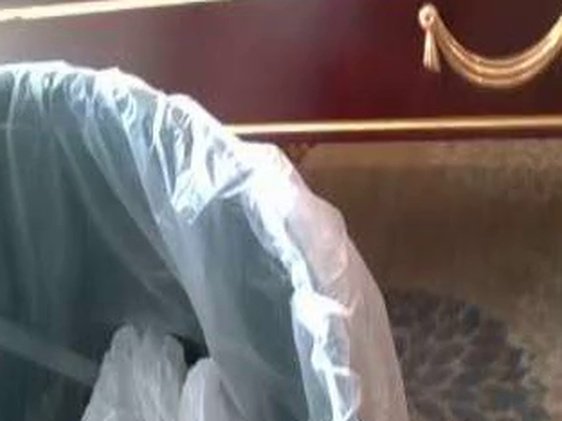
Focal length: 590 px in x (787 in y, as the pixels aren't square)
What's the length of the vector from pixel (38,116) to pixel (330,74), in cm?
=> 31.3 centimeters
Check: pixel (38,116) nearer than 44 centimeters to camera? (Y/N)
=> Y
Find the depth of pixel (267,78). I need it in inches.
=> 20.9 inches
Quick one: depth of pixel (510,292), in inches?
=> 32.5 inches
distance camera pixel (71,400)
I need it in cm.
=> 29.7 centimeters
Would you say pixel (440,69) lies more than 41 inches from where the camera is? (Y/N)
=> N
